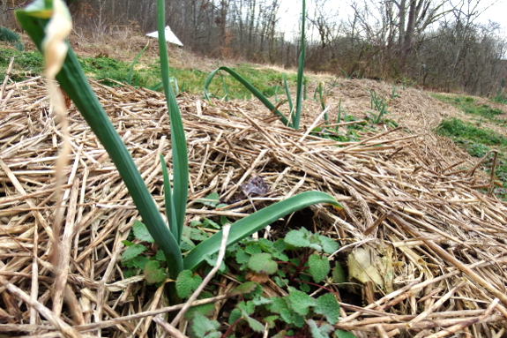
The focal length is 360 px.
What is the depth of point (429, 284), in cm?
34.6
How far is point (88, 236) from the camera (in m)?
0.34
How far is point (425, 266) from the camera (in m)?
0.36
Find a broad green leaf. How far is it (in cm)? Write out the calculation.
Pixel: (255, 223)
Edges: (184, 259), (325, 193)
Size in pixels = sqrt((325 - 184)^2 + (259 - 193)^2) = 156 px
Physical size: about 14.0 cm
Distance = focal length * physical size / size in pixels = 360 * 14.0 / 156 = 32.3 cm
